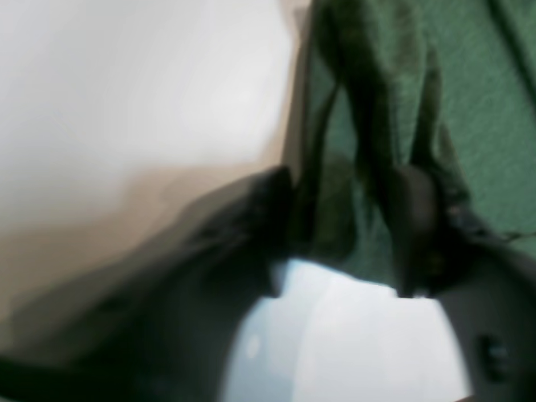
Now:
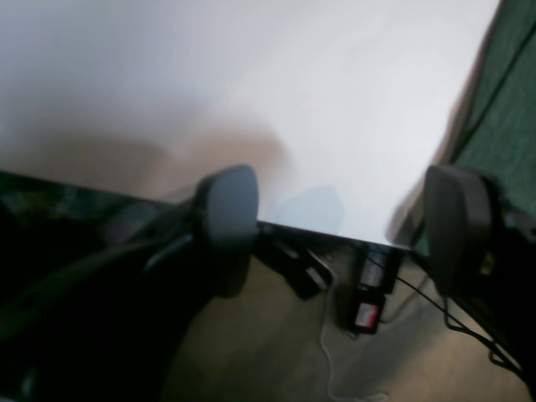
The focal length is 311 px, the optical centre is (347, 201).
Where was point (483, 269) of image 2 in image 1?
on the gripper
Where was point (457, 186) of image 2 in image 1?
on the gripper
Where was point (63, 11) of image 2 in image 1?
out of view
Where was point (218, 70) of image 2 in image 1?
out of view
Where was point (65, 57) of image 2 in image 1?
out of view
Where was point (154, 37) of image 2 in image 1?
out of view
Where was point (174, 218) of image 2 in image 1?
on the gripper
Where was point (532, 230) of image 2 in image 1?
on the gripper
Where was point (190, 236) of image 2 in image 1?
on the gripper
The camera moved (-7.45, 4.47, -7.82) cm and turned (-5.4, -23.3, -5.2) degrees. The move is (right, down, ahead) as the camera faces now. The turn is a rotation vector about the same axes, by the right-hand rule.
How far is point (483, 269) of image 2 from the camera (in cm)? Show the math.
In image 1: it moves with the camera, so can't triangulate
Depth by eye ≈ 8.2 cm
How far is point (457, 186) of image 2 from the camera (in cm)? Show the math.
In image 1: it moves with the camera, so can't triangulate
Depth by eye ≈ 8.2 cm
